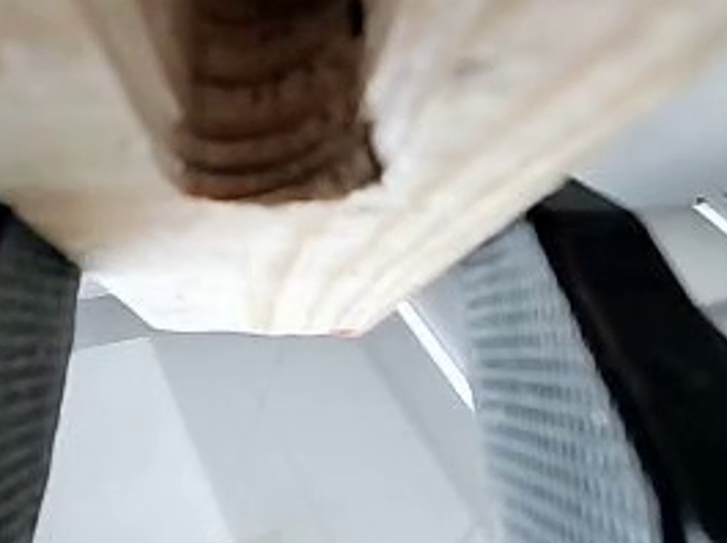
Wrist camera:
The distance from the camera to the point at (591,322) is 0.067 meters.
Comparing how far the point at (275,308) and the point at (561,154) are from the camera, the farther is the point at (275,308).
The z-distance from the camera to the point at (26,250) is 0.073 meters.
